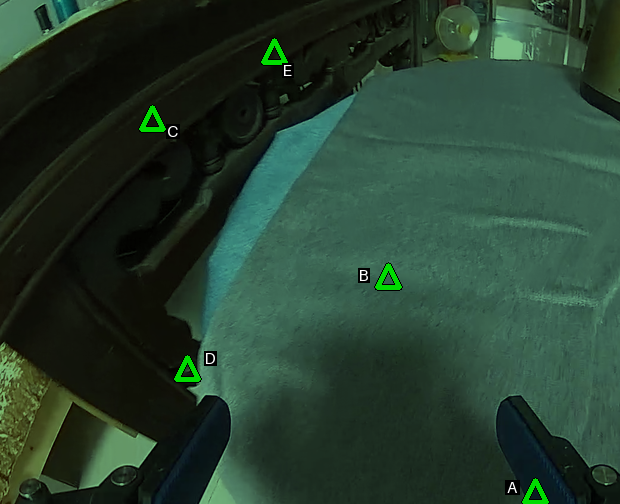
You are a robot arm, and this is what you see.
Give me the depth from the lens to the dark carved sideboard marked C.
231 mm
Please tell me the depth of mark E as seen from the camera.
331 mm
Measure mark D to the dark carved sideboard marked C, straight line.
218 mm
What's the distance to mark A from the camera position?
64 mm
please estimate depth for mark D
316 mm
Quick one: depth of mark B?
229 mm
